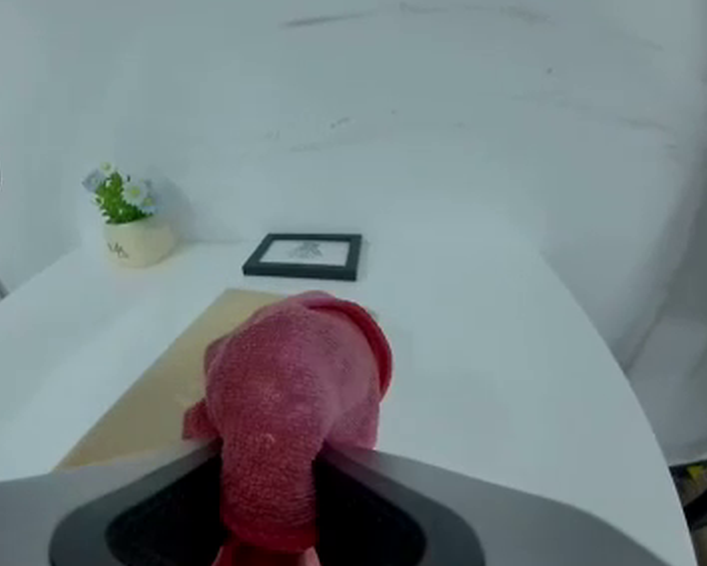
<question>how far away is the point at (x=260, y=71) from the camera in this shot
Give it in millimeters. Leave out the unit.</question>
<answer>344</answer>
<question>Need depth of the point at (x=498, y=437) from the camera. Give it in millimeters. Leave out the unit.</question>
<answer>211</answer>
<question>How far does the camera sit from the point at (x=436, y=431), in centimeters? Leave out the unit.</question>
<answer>21.5</answer>
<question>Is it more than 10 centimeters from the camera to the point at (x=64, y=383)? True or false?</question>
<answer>True</answer>
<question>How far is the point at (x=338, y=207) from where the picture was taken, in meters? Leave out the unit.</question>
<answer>0.442</answer>
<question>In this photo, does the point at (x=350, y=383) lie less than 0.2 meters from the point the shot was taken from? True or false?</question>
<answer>True</answer>
